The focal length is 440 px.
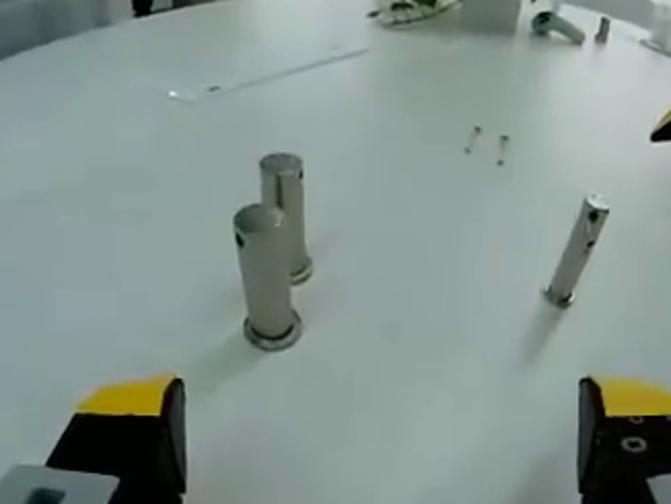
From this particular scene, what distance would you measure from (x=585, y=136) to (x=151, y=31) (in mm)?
737

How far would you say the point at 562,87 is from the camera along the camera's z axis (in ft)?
1.639

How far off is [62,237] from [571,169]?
0.384 metres

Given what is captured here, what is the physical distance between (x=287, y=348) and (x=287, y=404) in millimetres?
29

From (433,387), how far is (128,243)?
0.604ft

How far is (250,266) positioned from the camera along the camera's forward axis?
16.2 cm

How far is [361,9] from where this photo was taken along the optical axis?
852mm

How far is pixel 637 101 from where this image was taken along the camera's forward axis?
48.9 cm

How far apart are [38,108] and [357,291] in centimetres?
44.4

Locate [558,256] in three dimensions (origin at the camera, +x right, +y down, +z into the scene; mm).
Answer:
(133, 5, 238)

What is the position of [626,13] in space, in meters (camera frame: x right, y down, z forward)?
(1.514, -1.206, 1.640)

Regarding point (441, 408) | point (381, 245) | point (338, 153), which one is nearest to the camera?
point (441, 408)

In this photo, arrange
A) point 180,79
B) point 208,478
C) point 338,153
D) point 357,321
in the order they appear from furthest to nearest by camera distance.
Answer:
point 180,79
point 338,153
point 357,321
point 208,478

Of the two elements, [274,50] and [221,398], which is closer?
[221,398]

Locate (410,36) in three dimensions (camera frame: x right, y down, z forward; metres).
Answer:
(0.122, -0.359, 0.655)

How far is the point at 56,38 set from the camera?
725mm

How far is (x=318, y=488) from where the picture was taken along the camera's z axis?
141 millimetres

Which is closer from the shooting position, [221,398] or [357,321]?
[221,398]

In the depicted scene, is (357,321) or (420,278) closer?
(357,321)

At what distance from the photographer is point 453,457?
149 millimetres

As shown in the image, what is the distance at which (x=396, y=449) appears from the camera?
0.504 ft

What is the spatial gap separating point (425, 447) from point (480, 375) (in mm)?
43

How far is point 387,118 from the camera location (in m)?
0.382
